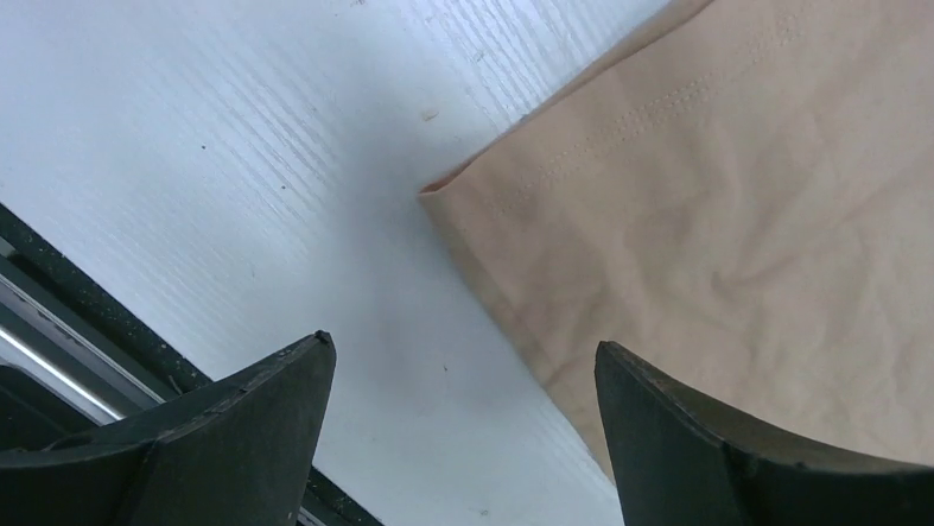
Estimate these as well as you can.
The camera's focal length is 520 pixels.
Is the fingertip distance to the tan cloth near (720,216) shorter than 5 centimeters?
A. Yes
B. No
B.
